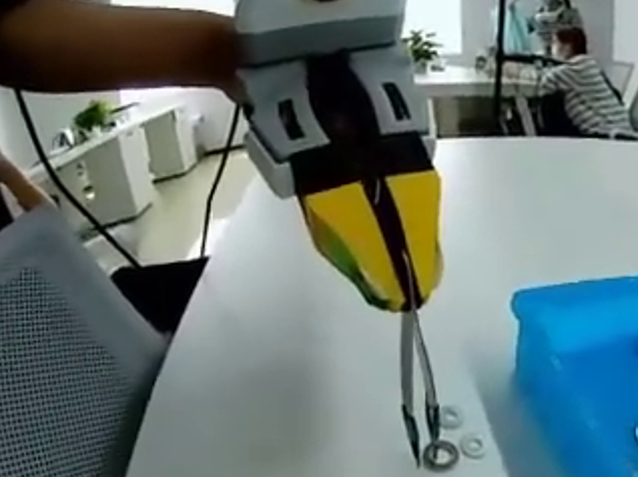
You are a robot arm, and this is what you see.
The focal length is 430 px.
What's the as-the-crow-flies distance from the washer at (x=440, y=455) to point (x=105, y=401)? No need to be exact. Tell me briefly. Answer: The distance separating the washer at (x=440, y=455) and point (x=105, y=401) is roughly 23 cm.
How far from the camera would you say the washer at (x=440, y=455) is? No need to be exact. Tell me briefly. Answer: In this image, the depth of the washer at (x=440, y=455) is roughly 19 cm.
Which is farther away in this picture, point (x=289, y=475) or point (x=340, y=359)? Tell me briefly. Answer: Of point (x=289, y=475) and point (x=340, y=359), the camera is farther from point (x=340, y=359).
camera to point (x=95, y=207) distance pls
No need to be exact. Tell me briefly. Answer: Point (x=95, y=207) sits 331 cm from the camera.
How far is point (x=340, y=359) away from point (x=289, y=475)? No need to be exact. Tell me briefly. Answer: The Euclidean distance from point (x=340, y=359) to point (x=289, y=475) measures 9 cm.
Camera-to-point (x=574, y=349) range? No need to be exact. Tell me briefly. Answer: The range from the camera to point (x=574, y=349) is 23 cm.
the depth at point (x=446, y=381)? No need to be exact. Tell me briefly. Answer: In camera coordinates, point (x=446, y=381) has a depth of 24 cm.
